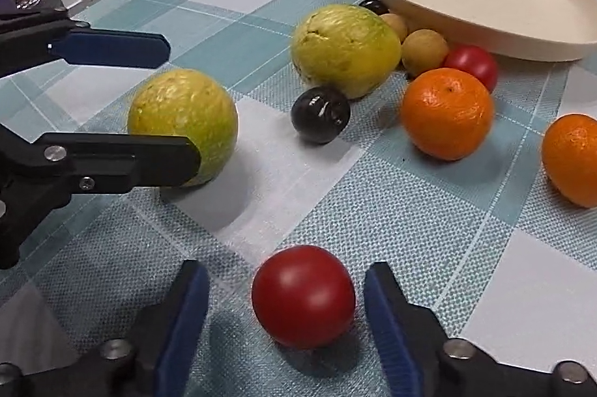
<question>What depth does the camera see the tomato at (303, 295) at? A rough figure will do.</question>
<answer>11 cm.</answer>
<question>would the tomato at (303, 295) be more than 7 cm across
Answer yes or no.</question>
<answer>No.</answer>
